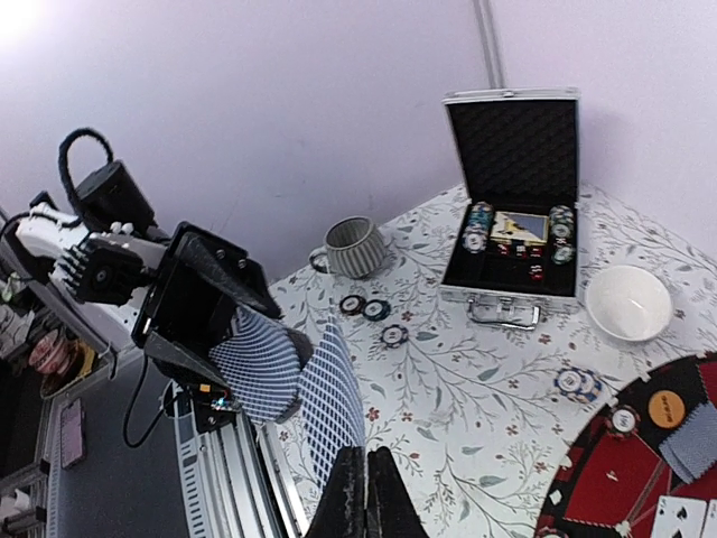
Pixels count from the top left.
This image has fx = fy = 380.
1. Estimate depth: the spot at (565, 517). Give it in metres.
0.299 m
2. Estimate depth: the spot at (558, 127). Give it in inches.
18.9 in
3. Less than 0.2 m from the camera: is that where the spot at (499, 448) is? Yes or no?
no
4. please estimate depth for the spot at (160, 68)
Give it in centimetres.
50.9 cm
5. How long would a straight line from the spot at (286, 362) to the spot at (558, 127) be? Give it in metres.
0.505 m
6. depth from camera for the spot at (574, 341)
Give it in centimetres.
44.6 cm
